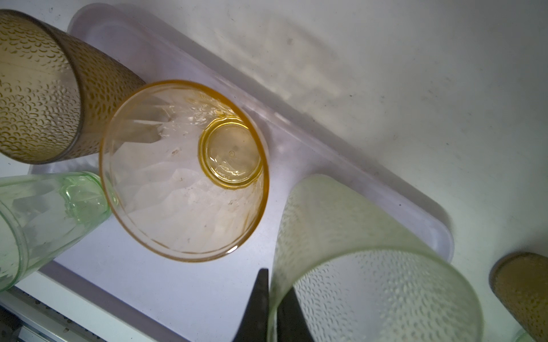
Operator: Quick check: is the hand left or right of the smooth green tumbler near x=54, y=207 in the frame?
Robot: right
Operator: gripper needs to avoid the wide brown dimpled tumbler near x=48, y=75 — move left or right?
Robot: right
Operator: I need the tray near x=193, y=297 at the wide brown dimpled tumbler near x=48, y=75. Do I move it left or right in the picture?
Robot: left
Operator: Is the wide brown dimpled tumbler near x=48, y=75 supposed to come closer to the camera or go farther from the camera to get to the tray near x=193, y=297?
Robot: farther
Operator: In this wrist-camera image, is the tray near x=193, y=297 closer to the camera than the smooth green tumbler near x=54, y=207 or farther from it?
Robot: farther
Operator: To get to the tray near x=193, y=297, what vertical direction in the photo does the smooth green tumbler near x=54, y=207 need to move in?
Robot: down
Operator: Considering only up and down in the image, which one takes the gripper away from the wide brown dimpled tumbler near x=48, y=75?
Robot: down
